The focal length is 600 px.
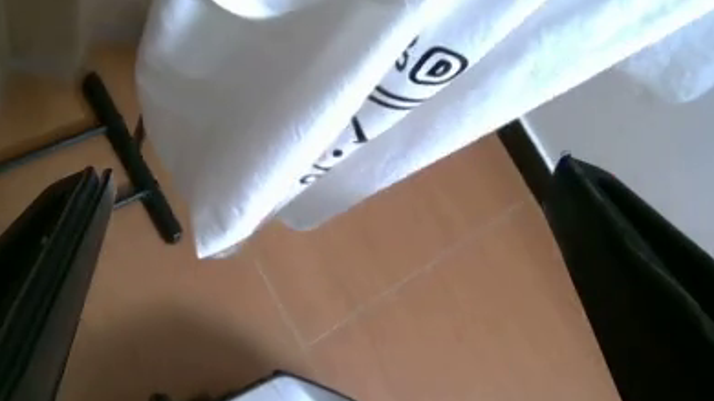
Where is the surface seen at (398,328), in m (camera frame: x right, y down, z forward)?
(0.090, 0.299, 1.402)

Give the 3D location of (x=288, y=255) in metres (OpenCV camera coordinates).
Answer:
(-0.159, 0.123, 1.331)

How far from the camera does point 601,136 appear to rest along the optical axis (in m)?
1.55

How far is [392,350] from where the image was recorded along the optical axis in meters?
1.38

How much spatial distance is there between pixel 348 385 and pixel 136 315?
18.96 inches

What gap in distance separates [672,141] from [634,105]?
117 millimetres

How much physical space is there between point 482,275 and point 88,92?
104.5 cm

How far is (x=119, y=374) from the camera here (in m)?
1.09

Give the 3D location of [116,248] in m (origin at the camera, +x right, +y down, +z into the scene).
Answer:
(-0.492, 0.096, 1.157)

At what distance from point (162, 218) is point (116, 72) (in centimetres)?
35.1

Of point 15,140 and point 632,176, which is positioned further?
point 632,176

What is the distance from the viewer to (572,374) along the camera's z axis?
1585 mm

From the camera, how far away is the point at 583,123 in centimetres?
157.4

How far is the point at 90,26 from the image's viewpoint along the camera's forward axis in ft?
3.67

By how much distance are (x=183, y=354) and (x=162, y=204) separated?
0.31 m

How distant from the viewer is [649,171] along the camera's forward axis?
150.5 centimetres

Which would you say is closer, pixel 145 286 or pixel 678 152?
pixel 145 286

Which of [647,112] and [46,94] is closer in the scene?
[46,94]

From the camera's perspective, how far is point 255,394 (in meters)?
1.00

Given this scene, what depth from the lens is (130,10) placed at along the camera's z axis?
1168mm

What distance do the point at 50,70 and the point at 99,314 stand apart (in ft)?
1.67
